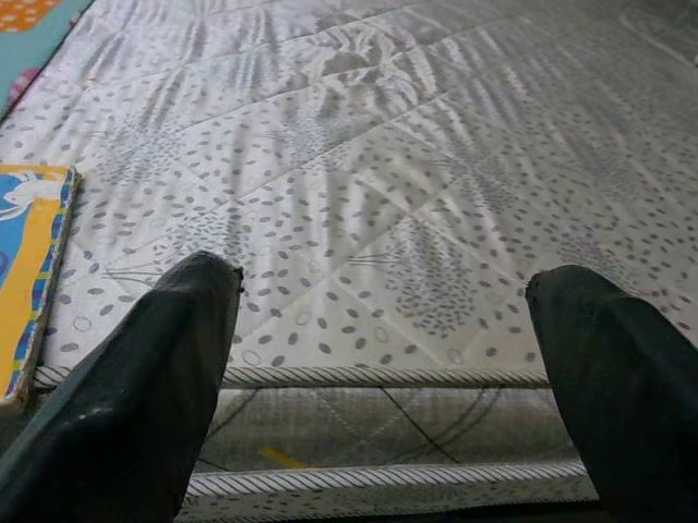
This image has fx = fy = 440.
Pixel (678,316) nearer to the lens than pixel (238,108)?
a: No
b: Yes
Answer: b
Does pixel (311,55) sit beyond the 85 cm mark from the camera?
a: No
b: Yes
Answer: a
What's nearer the camera in this picture, pixel (191,294) or pixel (261,84)?
a: pixel (191,294)
b: pixel (261,84)
Answer: a
Give the 3D distance separating pixel (191,294) and pixel (678,316).
a: 80 cm
b: 38 cm
c: 55 cm
d: 117 cm
Answer: b
Which lies at a shorter distance from the camera: pixel (658,339) or pixel (254,401)?
a: pixel (658,339)
b: pixel (254,401)
Answer: a
What distance separates pixel (254,401) from pixel (261,84)?
a: 54 cm
b: 33 cm
Answer: b
